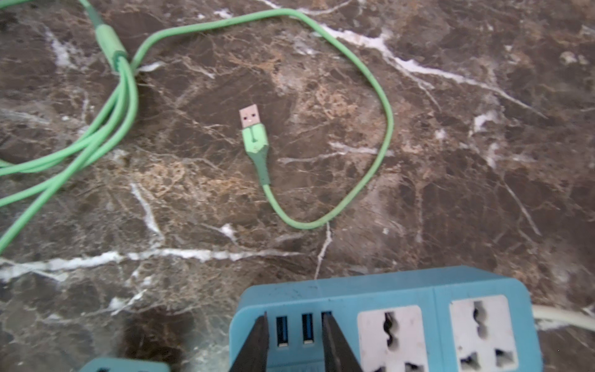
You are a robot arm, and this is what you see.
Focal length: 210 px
[request] Which sits further from the lens, the green USB plug at (252,129) or the point at (418,113)?
[reply] The point at (418,113) lies farther out.
[request] Give me the range from the camera to the point at (371,247). (in centimetres)
[reply] Its depth is about 13.9 cm.
[request] Depth estimate for the bench at (450,161), please. (in centimetres)
[reply] Around 15.4 cm.
[request] Depth to the point at (447,159), please. (in centimetres)
[reply] I'd say 15.4 cm.
[request] Quick one: how much further out is the point at (446,247) than the point at (230,314), in centimetres?
[reply] Roughly 2.0 cm.
[request] From where this photo was taken, how far away is the point at (59,320), in centimetres?
[reply] It's about 11.5 cm away.
